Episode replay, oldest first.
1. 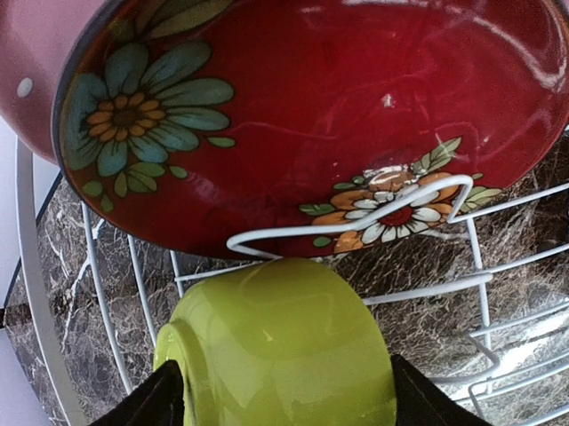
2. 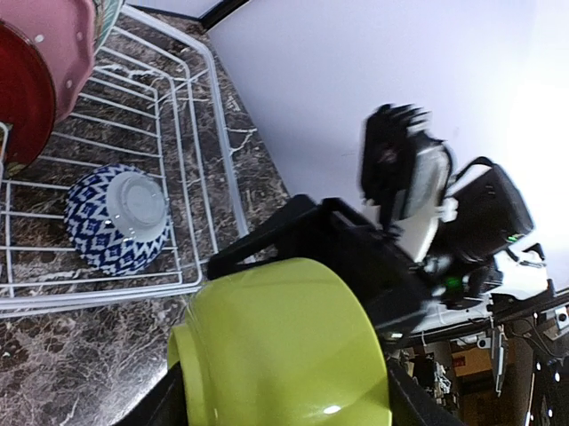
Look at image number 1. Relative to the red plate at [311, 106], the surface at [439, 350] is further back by eight centimetres.
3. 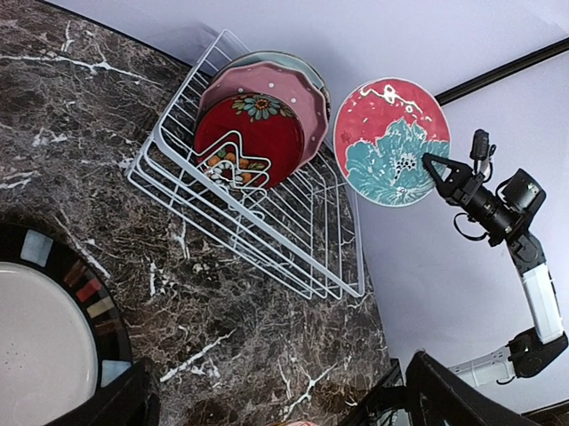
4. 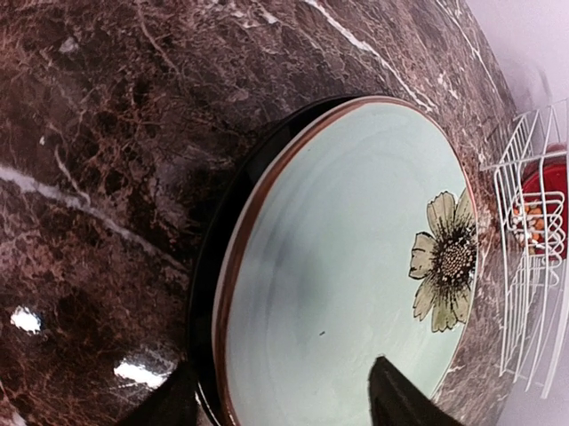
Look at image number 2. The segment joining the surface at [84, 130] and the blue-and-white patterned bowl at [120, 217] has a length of fifteen centimetres.
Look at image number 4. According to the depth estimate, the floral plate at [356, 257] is fourteen centimetres from the camera.
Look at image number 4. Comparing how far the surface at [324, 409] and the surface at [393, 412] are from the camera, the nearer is the surface at [393, 412].
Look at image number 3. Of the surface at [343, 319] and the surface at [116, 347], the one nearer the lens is the surface at [116, 347].
